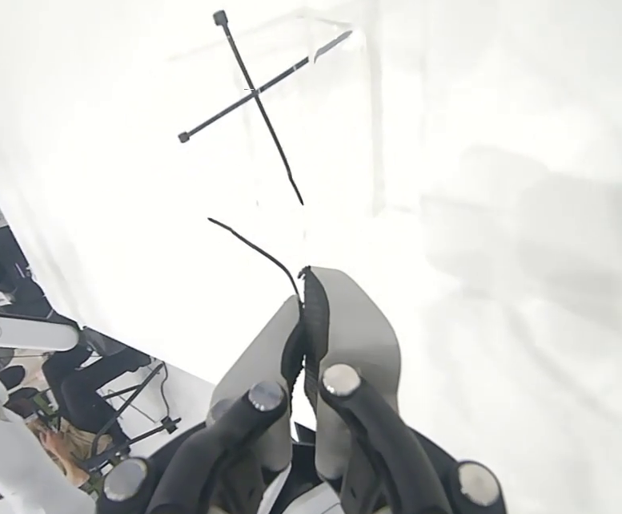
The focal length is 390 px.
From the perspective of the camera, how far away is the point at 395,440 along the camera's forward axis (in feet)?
0.23

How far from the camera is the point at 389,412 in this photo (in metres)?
0.08

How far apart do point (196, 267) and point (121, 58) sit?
0.549 ft

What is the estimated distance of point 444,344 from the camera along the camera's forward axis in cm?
20.0

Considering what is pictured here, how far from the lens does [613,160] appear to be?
0.14 meters

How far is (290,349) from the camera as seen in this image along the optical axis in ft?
0.33

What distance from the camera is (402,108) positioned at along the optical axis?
17.6 cm

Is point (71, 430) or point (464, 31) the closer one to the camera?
point (464, 31)

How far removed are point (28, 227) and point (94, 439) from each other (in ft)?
6.21

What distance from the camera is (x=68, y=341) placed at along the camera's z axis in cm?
170.8

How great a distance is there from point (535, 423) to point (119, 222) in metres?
0.40

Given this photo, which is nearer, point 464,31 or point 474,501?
point 474,501

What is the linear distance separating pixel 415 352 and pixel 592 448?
9.5cm

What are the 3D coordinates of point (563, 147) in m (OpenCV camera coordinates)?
(0.096, -0.040, 0.143)

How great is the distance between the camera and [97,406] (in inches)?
77.92

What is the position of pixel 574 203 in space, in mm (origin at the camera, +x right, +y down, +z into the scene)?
(104, -20, 146)

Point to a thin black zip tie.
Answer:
(250, 244)
